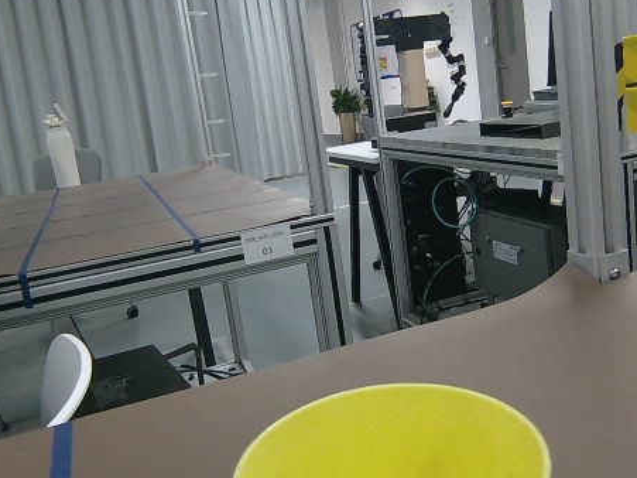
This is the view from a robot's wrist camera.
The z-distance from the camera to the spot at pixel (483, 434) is 189 millimeters.
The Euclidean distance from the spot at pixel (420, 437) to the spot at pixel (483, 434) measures 21 millimeters.
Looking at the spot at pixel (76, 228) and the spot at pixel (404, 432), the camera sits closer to the spot at pixel (404, 432).
